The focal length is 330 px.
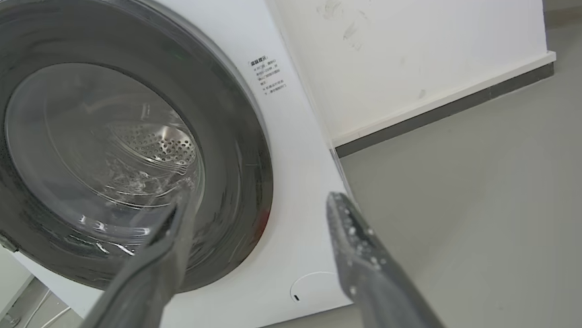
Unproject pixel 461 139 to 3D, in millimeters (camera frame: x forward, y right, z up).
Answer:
(1023, 491, 72)

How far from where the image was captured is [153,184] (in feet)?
1.82

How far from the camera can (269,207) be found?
0.46m

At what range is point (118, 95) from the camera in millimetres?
451

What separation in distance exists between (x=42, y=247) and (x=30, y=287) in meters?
1.17

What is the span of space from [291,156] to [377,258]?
40.2cm

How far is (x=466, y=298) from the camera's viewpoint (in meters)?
0.62

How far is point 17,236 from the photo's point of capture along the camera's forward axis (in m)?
0.50

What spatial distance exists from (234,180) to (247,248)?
116mm

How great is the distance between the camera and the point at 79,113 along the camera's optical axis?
466mm

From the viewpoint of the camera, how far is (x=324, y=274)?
61.0 cm

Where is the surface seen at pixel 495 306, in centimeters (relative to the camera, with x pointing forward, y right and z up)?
(59.2, 35.1, -24.6)

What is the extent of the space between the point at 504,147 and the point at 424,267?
1.404 feet

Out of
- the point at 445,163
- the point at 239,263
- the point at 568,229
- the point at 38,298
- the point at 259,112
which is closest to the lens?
the point at 259,112

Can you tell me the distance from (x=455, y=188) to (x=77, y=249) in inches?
33.36

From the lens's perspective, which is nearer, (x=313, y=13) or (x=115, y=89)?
(x=115, y=89)

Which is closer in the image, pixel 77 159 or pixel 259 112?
pixel 259 112

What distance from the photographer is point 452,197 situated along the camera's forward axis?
2.774 ft

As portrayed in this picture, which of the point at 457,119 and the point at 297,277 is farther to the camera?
the point at 457,119

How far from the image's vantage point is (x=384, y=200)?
36.70 inches

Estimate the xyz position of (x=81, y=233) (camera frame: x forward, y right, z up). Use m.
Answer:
(0.533, -0.363, -0.119)

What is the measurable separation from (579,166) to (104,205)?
98.3 centimetres

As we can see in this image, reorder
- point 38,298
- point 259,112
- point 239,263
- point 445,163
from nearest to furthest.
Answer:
point 259,112
point 239,263
point 445,163
point 38,298
